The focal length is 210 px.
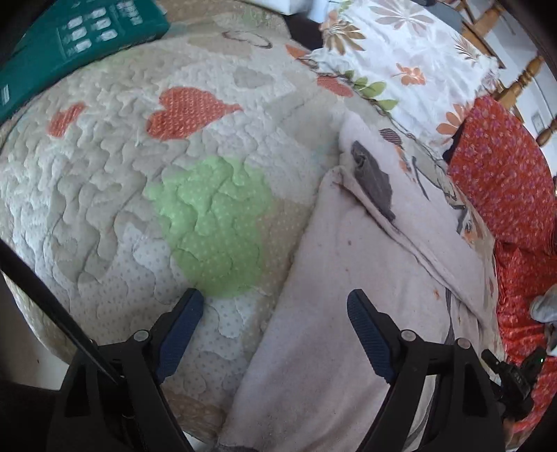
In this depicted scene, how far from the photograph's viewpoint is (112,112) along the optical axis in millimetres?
124

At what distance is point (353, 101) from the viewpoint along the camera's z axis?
0.34 metres

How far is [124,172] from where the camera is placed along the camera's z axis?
4.56 inches

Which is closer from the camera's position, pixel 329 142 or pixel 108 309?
pixel 108 309

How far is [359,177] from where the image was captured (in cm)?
18.9

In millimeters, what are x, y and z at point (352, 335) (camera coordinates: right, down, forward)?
(57, 77, 138)

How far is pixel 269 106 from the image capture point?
0.21 metres

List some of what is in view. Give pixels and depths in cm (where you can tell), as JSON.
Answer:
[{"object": "green box", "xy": [70, 45]}, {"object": "small pale pink garment", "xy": [330, 307], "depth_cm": 14.0}, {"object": "floral pillow", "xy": [400, 59]}, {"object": "quilted bed cover", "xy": [139, 181], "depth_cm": 11.8}]

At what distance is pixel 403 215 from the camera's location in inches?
8.75

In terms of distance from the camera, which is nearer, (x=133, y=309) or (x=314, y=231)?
(x=133, y=309)

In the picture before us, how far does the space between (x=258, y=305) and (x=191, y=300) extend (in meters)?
0.04

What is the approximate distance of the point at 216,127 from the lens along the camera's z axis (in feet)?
0.54

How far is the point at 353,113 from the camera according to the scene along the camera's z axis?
0.26 metres

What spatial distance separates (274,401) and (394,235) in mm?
187

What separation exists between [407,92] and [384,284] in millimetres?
434

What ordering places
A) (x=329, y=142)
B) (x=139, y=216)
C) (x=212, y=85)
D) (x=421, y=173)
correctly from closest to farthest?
(x=139, y=216) < (x=212, y=85) < (x=329, y=142) < (x=421, y=173)

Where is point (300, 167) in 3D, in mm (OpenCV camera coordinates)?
(23, -62, 195)

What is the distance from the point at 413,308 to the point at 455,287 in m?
0.11
